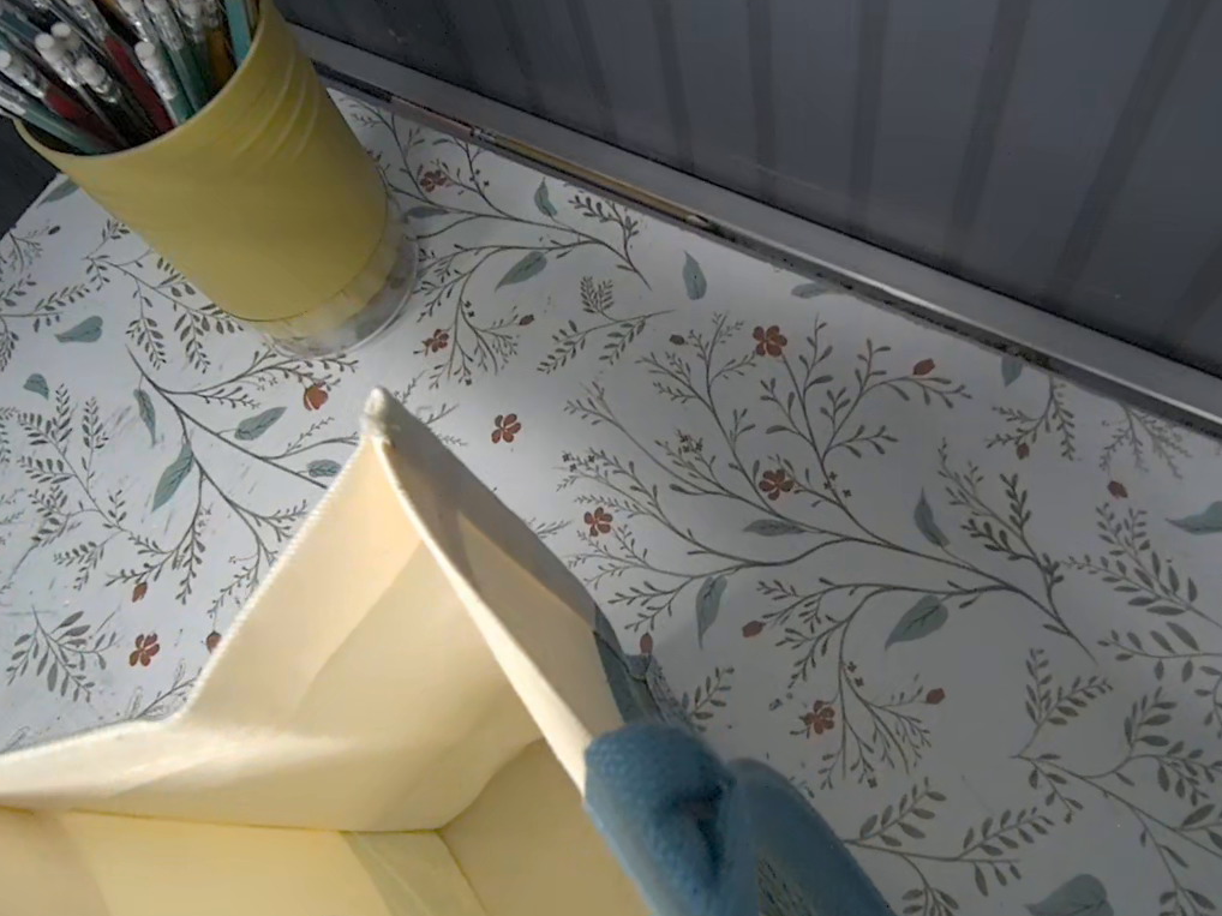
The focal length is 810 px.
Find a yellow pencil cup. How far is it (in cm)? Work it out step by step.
Position in the image: (226, 165)
Edges: (157, 252), (348, 125)
Size in the image = sqrt((348 - 157)^2 + (252 - 125)^2) = 229 px
True size: about 10.1 cm
Distance from the camera = focal length * true size / size in the image = 810 * 10.1 / 229 = 35.7 cm
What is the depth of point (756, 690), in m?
0.362
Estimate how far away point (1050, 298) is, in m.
0.414
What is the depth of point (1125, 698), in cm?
33.8
